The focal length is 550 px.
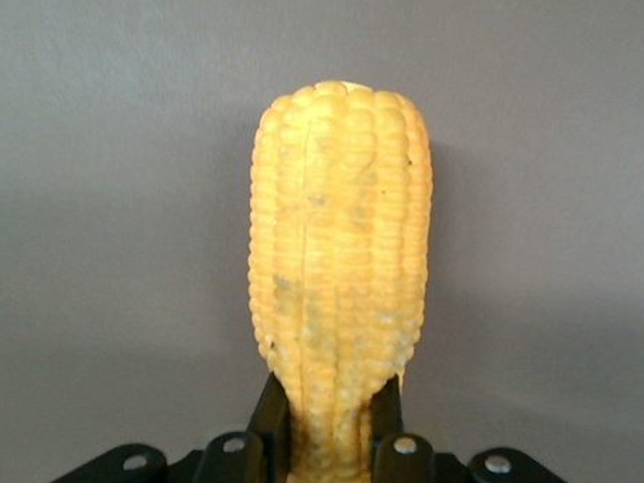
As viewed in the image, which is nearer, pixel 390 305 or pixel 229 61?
pixel 390 305

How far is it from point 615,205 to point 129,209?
0.563 ft

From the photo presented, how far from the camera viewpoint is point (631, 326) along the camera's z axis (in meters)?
0.19

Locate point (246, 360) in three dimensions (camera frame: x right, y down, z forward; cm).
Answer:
(-2.6, 4.2, 20.1)

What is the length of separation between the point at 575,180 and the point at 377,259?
0.296ft

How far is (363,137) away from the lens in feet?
0.45

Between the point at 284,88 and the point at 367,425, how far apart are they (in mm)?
114

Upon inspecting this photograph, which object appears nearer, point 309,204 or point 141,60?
point 309,204

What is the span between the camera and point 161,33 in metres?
0.19

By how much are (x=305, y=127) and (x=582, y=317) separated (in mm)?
121

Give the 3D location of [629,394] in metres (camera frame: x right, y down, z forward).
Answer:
(0.110, 0.055, 0.188)

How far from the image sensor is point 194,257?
0.20m

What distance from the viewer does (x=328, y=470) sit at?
0.471 ft

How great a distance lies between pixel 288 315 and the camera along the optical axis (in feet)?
0.46

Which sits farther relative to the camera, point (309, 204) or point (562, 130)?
point (562, 130)

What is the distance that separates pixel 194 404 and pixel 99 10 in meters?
0.14

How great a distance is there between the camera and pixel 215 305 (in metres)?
0.20

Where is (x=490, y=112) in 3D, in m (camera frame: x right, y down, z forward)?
(0.059, -0.045, 0.184)

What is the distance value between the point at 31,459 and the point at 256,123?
147mm

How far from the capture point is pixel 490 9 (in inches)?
7.12

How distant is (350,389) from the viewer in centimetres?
14.1
